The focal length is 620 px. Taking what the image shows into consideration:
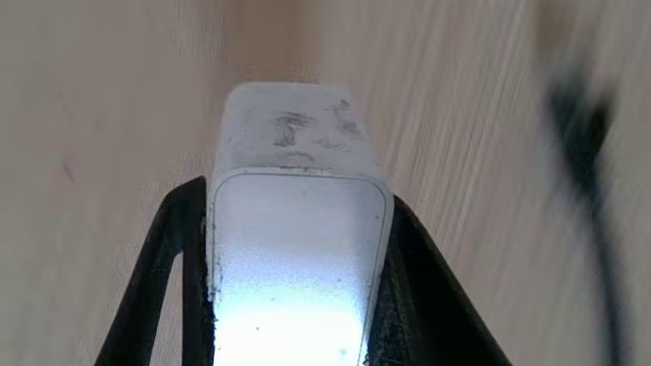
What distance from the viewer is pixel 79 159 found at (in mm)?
168

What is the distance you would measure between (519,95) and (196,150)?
0.095m

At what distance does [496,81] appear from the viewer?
0.619 feet

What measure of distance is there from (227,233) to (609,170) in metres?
0.140

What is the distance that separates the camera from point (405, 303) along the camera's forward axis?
9.5 centimetres

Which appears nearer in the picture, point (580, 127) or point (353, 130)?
point (353, 130)

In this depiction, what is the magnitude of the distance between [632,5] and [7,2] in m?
0.177

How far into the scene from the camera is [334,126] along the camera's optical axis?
113 mm

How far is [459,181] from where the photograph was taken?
18.8 cm

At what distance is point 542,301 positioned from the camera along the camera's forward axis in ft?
0.641

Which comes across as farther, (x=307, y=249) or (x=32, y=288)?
(x=32, y=288)

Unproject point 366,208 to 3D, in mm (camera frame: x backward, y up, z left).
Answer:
(-98, -4, -6)

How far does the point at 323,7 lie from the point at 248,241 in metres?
0.100

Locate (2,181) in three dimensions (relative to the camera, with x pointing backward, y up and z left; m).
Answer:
(-0.164, 0.001, 0.092)

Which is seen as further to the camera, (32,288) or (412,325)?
(32,288)

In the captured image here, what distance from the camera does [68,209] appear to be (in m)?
0.168

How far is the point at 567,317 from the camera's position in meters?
0.197
